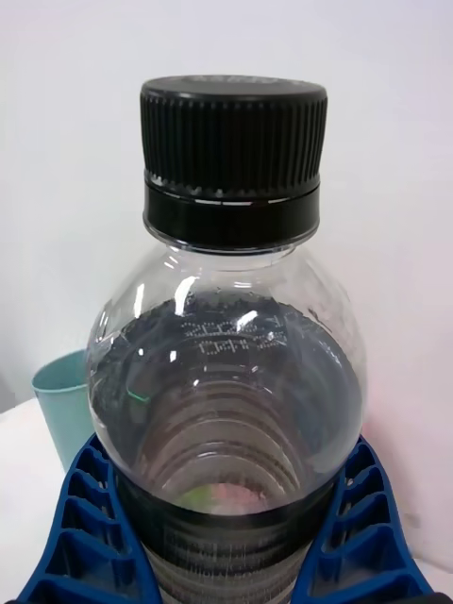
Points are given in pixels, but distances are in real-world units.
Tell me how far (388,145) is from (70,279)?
0.60 metres

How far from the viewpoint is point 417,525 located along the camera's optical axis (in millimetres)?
417

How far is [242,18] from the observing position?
0.36 meters

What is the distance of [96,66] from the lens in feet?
1.62

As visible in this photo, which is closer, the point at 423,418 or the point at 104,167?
the point at 423,418

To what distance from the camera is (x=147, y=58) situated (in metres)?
0.44

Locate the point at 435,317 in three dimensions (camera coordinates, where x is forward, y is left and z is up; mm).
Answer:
(342, -198, -12)

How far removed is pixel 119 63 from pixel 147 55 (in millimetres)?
54

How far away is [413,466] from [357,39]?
1.377ft

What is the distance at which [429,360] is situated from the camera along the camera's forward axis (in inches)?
14.02

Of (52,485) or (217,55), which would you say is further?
(52,485)

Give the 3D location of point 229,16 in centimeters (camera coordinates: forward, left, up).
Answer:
(36.7, -0.7, 28.9)

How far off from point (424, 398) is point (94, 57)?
1.906ft

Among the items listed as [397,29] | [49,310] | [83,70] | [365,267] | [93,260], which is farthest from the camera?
[49,310]

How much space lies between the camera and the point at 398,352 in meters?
0.37

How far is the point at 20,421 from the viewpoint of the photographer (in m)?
0.92

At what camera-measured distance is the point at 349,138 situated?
338mm

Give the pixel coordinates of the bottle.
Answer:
(227, 396)
